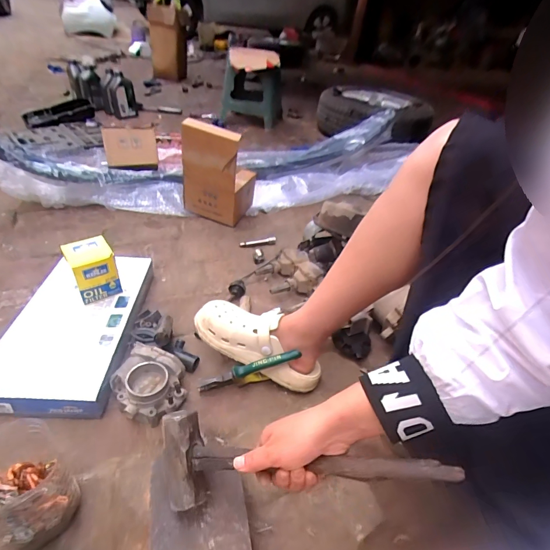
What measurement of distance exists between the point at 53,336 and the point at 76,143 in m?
0.96

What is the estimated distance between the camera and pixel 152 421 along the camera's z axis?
0.58 meters

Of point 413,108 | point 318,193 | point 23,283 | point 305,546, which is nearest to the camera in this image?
point 305,546

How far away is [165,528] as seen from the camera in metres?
0.44

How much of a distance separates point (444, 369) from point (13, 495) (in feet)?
1.61

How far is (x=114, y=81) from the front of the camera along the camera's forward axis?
1.46 metres

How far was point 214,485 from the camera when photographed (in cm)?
47.6

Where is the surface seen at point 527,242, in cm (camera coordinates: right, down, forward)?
(21.0, -2.7, 29.8)

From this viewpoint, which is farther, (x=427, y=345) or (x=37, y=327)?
(x=37, y=327)

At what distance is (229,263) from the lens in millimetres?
938

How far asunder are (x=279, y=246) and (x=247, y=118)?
1.09m

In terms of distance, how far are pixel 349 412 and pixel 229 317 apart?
0.35 metres

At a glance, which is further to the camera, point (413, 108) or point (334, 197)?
point (413, 108)

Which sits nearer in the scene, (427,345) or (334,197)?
(427,345)

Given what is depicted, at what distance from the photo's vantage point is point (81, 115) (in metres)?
1.46

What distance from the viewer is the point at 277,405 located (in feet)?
2.10

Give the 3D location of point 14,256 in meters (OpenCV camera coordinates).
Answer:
(-0.618, -0.045, 0.850)

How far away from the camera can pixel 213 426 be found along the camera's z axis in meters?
0.59

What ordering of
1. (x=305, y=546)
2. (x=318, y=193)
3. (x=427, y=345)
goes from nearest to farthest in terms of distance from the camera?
1. (x=427, y=345)
2. (x=305, y=546)
3. (x=318, y=193)

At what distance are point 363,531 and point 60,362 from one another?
542mm

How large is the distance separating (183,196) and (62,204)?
33.7 cm

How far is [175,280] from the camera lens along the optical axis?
2.828 feet

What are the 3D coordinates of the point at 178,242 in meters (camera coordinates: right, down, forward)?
(-0.259, -0.087, 0.963)
